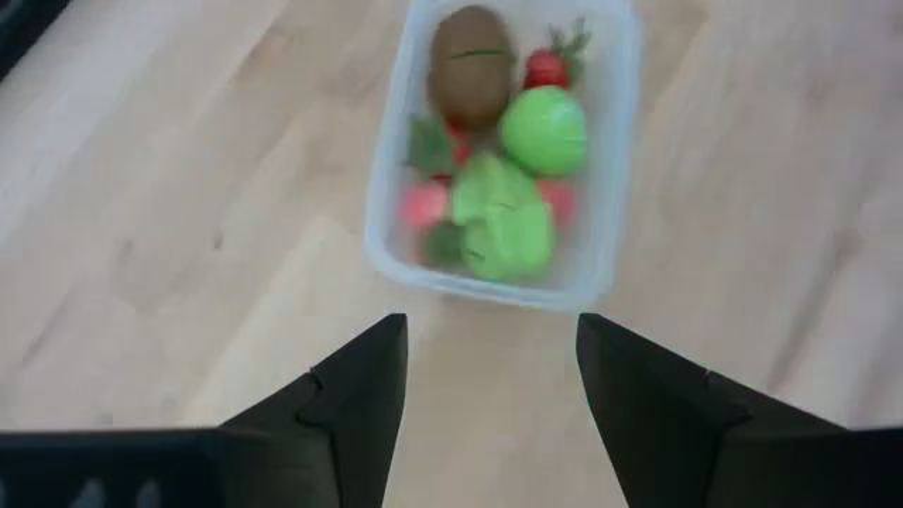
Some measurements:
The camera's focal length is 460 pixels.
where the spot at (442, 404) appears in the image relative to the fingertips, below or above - below
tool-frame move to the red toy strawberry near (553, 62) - right 1.7 inches; up 2.8 inches; forward 7.0 inches
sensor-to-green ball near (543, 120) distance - 9.1 inches
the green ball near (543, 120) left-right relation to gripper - right
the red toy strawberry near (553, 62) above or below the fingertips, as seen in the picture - above
